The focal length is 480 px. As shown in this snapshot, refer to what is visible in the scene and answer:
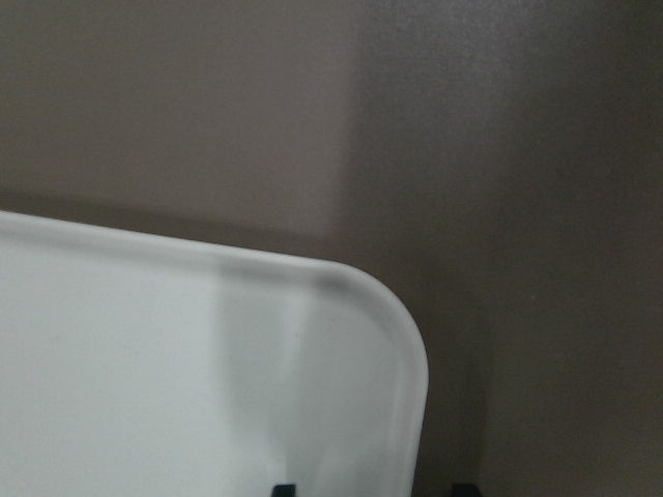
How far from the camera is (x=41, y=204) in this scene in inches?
7.32

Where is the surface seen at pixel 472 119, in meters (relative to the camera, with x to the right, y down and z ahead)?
(0.047, -0.043, 0.161)

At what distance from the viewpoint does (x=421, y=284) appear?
162 mm

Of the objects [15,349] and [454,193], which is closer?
[454,193]

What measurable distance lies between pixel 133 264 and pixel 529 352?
0.469 ft

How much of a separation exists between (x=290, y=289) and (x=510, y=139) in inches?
3.54

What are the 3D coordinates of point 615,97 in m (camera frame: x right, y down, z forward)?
(0.092, -0.048, 0.155)

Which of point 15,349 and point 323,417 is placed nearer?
point 323,417

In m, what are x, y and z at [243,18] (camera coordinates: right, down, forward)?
(-0.032, -0.084, 0.175)

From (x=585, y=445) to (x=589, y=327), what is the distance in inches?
1.49

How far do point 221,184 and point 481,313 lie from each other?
10.2cm

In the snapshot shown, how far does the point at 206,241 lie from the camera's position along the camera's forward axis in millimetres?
175

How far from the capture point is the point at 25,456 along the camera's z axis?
0.183m

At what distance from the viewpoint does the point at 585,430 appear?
15.3 centimetres

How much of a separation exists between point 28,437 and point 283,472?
0.101m

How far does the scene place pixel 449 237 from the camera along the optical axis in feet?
0.530

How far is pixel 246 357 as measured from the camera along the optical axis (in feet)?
0.559

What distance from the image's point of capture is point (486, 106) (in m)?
0.161

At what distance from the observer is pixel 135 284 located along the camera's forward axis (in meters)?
0.178

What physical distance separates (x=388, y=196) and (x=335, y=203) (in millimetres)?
19
